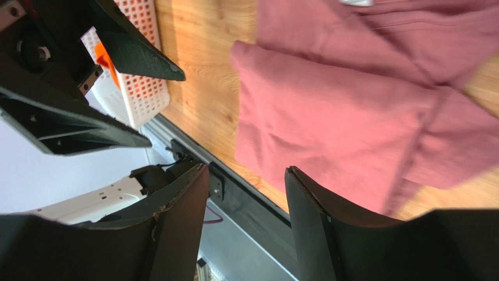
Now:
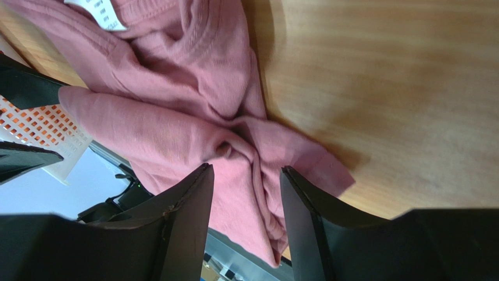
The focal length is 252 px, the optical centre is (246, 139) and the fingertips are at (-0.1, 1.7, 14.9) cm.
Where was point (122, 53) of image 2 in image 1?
[357, 20]
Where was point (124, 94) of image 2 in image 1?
[304, 55]
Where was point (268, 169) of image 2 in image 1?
[432, 138]
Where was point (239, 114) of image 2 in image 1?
[444, 84]
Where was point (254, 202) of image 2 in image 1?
[400, 165]
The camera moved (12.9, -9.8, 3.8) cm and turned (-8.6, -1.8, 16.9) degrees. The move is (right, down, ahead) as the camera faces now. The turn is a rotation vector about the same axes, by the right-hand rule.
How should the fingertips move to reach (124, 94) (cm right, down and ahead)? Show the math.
Same point in image 1: (304, 55)
Lens distortion: small
With the camera's turn undone = (304, 55) rotated by (8.6, 1.8, -16.9) degrees = (282, -6)
Disparity in x = 282 − 124 = 158 px
Pixels from centre = 282 − 246 = 36 px
Depth = (focal length × move right − pixels from centre × move ahead) / disparity = (252 × 12.9 − 36 × 3.8) / 158 = (3250.8 − 136.8) / 158 = 3114 / 158 = 19.7 cm
Right of the camera = (x − centre x) × depth / focal length = (124 − 246) × 19.7 / 252 = -9.5 cm
Down from the camera = (y − centre y) × depth / focal length = (94 − 139) × 19.7 / 252 = -3.5 cm
Offset = (right, down, depth) − fingertips = (-9.5, -3.5, 19.7) − (-0.1, 1.7, 14.9) = (-9.4, -5.2, 4.8) cm
Between the fingers? no
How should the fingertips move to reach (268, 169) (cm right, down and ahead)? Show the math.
Same point in image 1: (432, 138)
Lens distortion: small
With the camera's turn undone = (432, 138) rotated by (8.6, 1.8, -16.9) degrees = (436, 41)
Disparity in x = 436 − 268 = 168 px
Pixels from centre = 436 − 246 = 190 px
Depth = (focal length × move right − pixels from centre × move ahead) / disparity = (252 × 12.9 − 190 × 3.8) / 168 = (3250.8 − 722) / 168 = 2528.8 / 168 = 15.1 cm
Right of the camera = (x − centre x) × depth / focal length = (268 − 246) × 15.1 / 252 = 1.3 cm
Down from the camera = (y − centre y) × depth / focal length = (169 − 139) × 15.1 / 252 = 1.8 cm
Offset = (right, down, depth) − fingertips = (1.3, 1.8, 15.1) − (-0.1, 1.7, 14.9) = (1.4, 0.1, 0.2) cm
Between the fingers? yes
